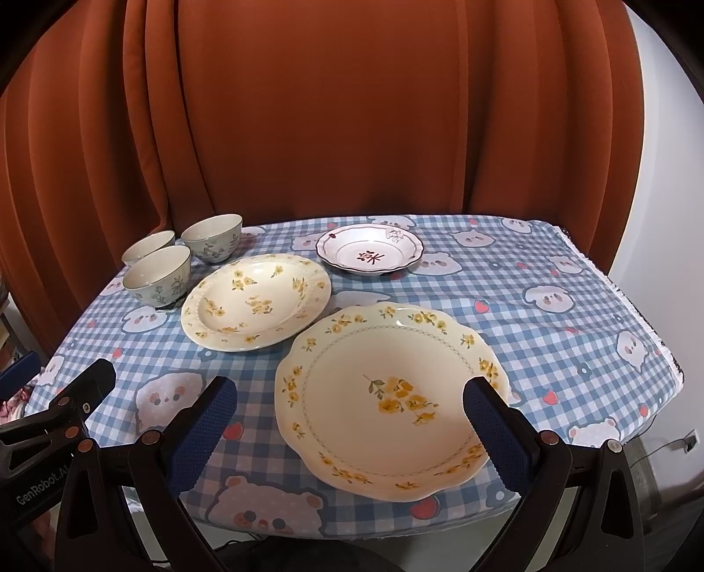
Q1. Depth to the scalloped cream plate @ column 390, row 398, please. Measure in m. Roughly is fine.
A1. About 0.24 m from the camera.

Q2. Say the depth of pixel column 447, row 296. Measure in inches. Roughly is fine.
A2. 14 in, roughly.

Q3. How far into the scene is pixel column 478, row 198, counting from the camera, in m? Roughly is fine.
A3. That's 0.60 m.

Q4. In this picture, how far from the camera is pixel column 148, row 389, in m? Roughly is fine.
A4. Depth: 0.25 m.

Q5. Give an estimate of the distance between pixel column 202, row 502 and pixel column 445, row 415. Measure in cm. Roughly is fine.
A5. I get 23 cm.

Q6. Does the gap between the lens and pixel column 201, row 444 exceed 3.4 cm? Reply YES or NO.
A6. YES

